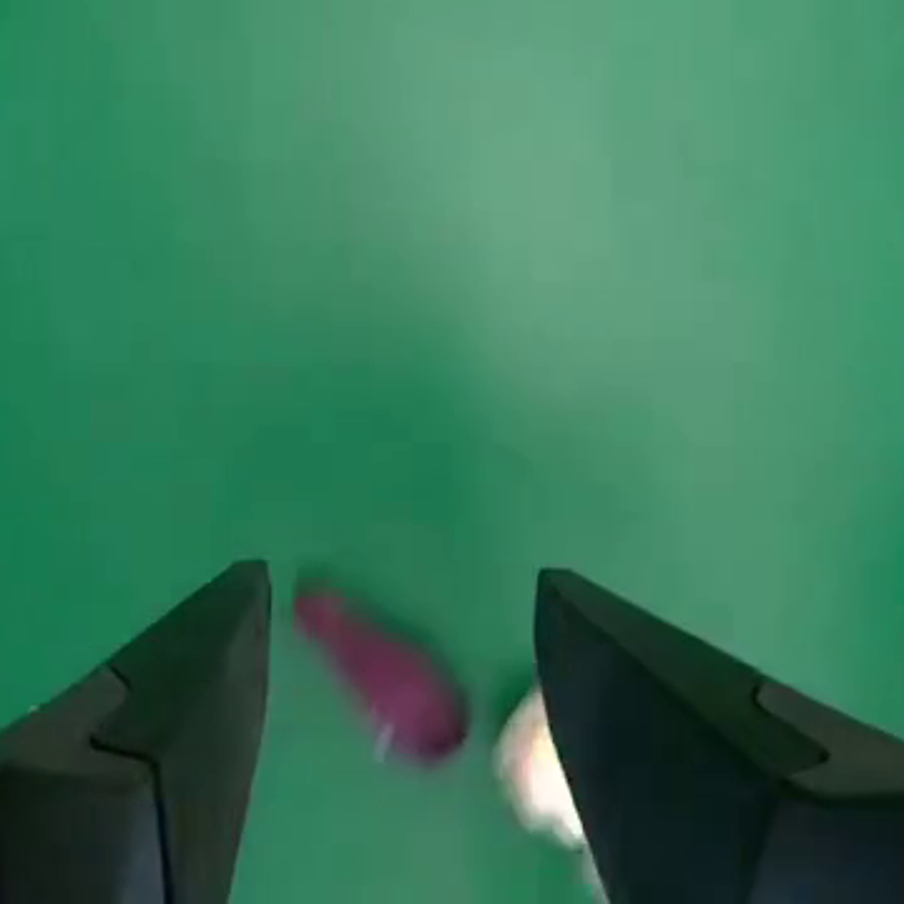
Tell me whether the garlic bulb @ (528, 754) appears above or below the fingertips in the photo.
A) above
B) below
B
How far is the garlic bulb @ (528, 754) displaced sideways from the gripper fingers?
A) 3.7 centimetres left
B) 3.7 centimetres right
B
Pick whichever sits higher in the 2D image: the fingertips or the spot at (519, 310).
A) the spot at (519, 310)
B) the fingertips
A
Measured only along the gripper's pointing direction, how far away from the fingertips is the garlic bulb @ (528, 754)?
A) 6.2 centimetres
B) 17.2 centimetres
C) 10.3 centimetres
A
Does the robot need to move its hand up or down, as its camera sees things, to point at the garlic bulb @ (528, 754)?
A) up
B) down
B
